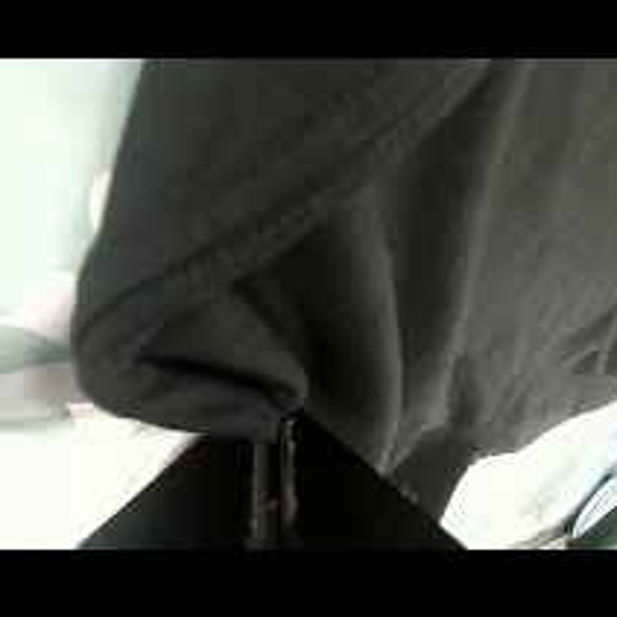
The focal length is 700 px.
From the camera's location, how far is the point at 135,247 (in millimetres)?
108

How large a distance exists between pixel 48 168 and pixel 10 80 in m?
0.013

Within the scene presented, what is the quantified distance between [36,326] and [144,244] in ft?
0.068

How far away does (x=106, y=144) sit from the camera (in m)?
0.096

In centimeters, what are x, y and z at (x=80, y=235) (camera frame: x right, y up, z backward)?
(-3.3, 1.1, -10.1)

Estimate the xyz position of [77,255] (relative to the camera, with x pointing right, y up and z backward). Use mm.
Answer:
(-34, 8, -103)

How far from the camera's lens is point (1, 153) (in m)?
0.088

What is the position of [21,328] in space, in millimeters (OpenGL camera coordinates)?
(-44, -3, -105)

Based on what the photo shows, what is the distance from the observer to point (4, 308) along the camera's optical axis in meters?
0.102

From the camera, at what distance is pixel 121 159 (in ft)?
0.322

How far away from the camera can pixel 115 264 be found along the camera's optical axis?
0.108m

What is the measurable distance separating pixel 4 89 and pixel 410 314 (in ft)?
0.370

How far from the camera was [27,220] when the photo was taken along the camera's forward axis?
95 mm

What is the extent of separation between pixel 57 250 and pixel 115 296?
12mm

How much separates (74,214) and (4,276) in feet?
0.043

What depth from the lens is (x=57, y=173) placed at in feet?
0.308

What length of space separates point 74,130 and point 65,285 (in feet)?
0.082

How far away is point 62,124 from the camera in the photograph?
90mm
